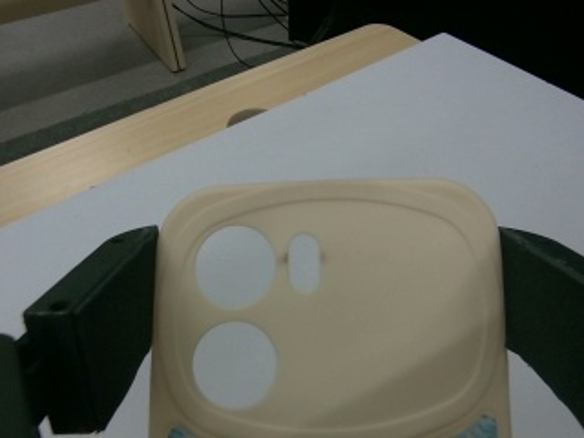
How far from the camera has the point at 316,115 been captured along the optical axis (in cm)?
35.3

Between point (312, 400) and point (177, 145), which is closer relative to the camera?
point (312, 400)

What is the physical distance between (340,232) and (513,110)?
0.331 meters

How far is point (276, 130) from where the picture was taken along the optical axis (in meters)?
0.342

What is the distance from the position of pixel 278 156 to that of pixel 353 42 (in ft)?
0.748

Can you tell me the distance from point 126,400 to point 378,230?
18.1 cm

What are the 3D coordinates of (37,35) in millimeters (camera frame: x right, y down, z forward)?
(-1190, -857, 1831)

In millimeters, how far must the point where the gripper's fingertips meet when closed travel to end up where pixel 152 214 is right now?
203

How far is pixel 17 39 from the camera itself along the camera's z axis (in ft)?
5.958

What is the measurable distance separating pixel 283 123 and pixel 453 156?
0.144 meters

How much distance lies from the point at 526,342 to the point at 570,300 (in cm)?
1.6

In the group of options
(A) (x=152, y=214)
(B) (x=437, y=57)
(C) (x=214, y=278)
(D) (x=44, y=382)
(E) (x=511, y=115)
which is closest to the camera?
(D) (x=44, y=382)

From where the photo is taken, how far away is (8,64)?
5.506 feet

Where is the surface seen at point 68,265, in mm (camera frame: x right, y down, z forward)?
(-146, 30, 257)

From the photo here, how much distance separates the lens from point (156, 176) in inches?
12.18

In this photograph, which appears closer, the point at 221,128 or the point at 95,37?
the point at 221,128

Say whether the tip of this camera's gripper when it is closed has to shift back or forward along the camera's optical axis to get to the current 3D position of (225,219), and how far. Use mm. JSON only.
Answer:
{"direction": "back", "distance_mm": 24}

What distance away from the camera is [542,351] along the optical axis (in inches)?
3.05

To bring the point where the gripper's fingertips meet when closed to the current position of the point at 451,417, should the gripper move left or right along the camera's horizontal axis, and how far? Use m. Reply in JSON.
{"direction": "right", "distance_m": 0.024}

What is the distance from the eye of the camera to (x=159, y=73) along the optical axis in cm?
160.5

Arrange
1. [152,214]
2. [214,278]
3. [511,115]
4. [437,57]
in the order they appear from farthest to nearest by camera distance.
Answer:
[437,57]
[511,115]
[152,214]
[214,278]

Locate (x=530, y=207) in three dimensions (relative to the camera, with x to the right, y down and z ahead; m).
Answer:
(0.171, -0.008, 0.282)

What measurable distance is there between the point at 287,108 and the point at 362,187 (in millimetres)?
288

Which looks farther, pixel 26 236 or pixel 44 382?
pixel 26 236

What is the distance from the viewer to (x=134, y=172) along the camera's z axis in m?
0.312

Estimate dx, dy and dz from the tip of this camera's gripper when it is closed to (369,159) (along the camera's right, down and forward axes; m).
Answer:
(0.053, -0.055, 0.205)

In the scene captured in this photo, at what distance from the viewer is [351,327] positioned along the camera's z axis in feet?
0.284
